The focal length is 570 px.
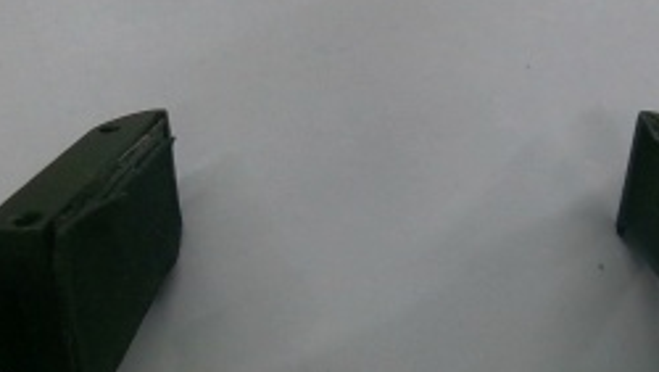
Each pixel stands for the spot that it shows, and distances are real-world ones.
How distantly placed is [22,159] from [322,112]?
5.9cm

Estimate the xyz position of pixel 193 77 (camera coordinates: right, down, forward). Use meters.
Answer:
(-0.028, -0.022, 0.119)

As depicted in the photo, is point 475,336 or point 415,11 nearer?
point 475,336

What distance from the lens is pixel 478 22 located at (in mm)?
122

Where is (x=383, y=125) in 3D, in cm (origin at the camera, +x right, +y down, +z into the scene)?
(1.1, -1.2, 11.4)

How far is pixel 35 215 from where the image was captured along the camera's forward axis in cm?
6.4

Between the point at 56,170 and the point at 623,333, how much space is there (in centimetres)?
9.2

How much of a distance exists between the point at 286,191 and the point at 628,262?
0.211 feet

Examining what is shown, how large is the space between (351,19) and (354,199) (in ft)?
0.136

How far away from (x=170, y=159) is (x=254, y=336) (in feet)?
0.109

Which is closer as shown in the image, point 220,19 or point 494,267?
point 494,267

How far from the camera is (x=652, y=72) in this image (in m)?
0.116

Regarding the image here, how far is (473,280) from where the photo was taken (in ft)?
0.334

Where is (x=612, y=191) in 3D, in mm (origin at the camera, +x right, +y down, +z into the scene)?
(55, 1, 107)

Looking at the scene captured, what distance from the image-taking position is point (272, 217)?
0.353 ft

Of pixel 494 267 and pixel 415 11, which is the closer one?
pixel 494 267

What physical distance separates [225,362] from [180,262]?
0.019 metres

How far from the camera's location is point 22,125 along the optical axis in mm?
117

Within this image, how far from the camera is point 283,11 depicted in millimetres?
125

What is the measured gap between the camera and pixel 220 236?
107mm

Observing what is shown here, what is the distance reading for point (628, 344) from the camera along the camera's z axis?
0.317 ft
